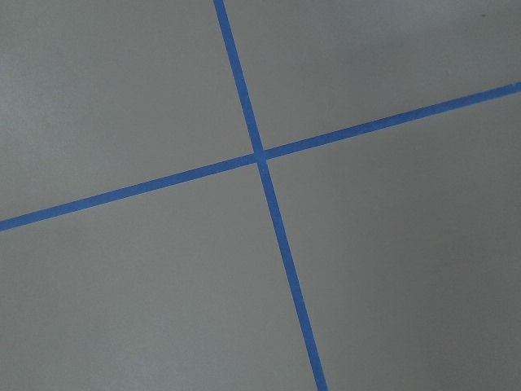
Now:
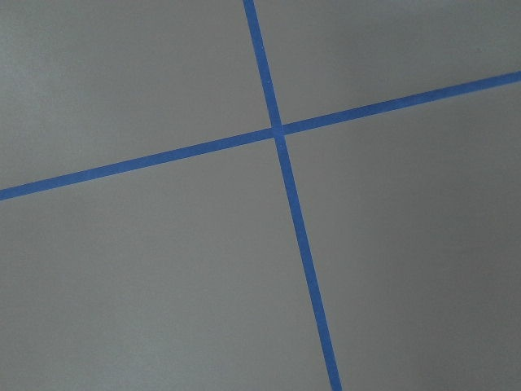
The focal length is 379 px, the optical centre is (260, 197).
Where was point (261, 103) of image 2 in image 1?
[243, 131]
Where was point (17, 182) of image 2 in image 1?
[14, 213]
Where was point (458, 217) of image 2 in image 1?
[436, 231]
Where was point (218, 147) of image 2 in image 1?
[204, 173]
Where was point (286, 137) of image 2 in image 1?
[268, 161]
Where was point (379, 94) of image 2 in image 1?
[355, 117]
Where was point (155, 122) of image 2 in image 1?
[144, 152]
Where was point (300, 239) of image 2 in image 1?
[285, 259]
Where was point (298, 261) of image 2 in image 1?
[284, 279]
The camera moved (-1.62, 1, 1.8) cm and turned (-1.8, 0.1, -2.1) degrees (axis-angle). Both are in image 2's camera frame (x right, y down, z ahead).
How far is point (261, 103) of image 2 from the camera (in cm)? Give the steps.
Same point in image 1: (243, 131)
Lens distortion: small
Without the rotation = (243, 131) rotated by (1.8, -0.1, 2.1) degrees = (245, 118)
Parallax in x = 245 - 261 = -16 px
Pixels from centre = 245 - 260 = -15 px
Depth = (focal length · move right - pixels from centre · move ahead) / parallax = (379 · (-1.62) - (-15) · 1.8) / (-16) = (-613.98 - (-27)) / (-16) = -586.98 / (-16) = 36.7 cm
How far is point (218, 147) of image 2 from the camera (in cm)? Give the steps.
Same point in image 1: (204, 173)
Lens distortion: small
Without the rotation = (204, 173) rotated by (1.8, -0.1, 2.1) degrees = (204, 159)
Parallax in x = 204 - 218 = -14 px
Pixels from centre = 204 - 260 = -56 px
Depth = (focal length · move right - pixels from centre · move ahead) / parallax = (379 · (-1.62) - (-56) · 1.8) / (-14) = (-613.98 - (-100.8)) / (-14) = -513.18 / (-14) = 36.7 cm
